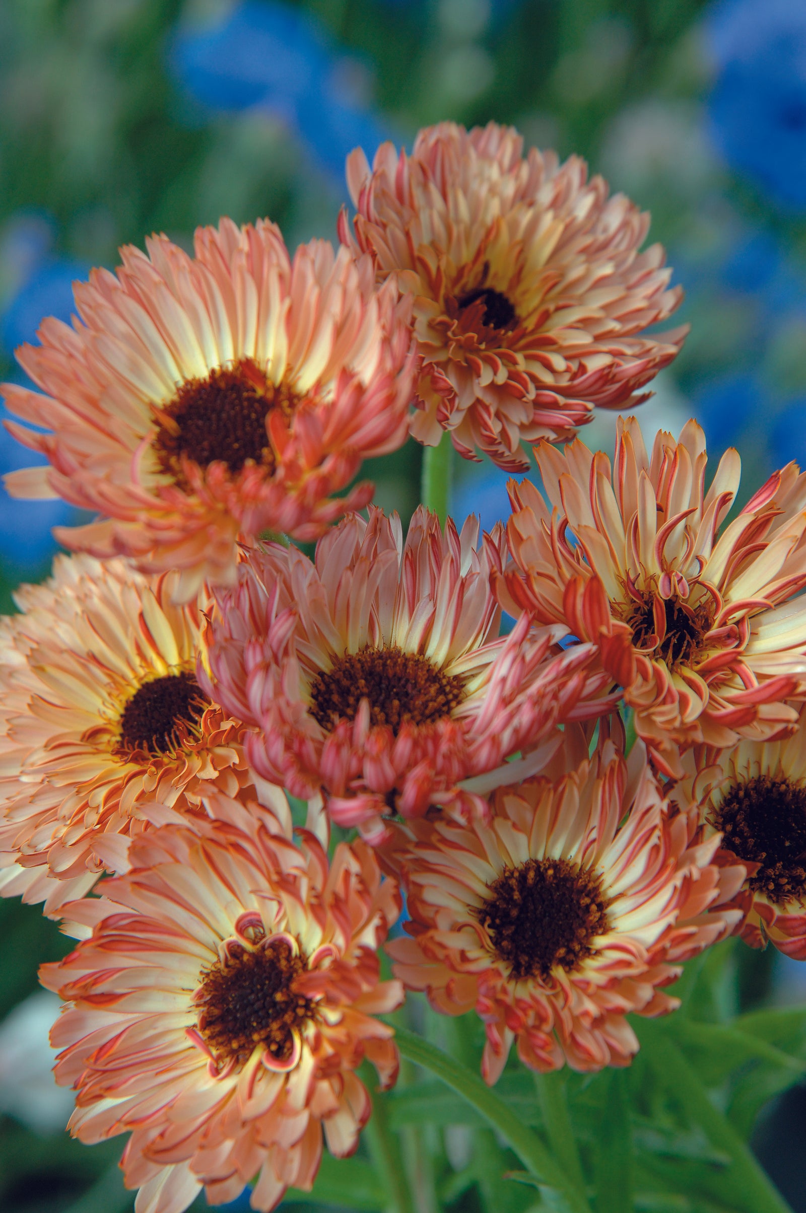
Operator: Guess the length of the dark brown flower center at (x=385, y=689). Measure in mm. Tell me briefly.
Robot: 24mm end to end.
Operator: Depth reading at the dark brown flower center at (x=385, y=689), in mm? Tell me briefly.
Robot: Depth: 237mm.
